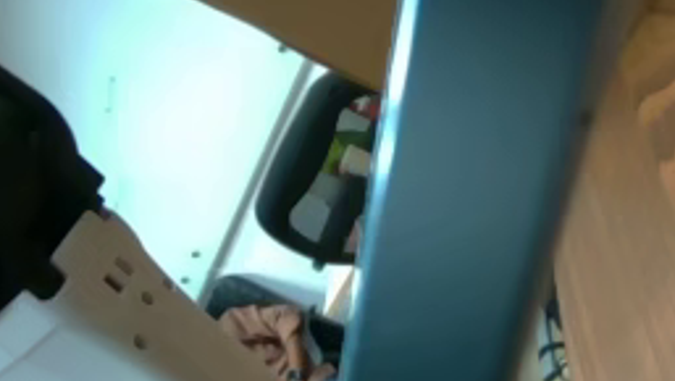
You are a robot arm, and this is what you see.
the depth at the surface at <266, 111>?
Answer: 249.3 cm
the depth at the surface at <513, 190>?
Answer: 4.3 cm
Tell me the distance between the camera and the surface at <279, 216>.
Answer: 163.1 cm
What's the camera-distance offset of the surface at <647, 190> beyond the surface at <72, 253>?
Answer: 31.9 cm
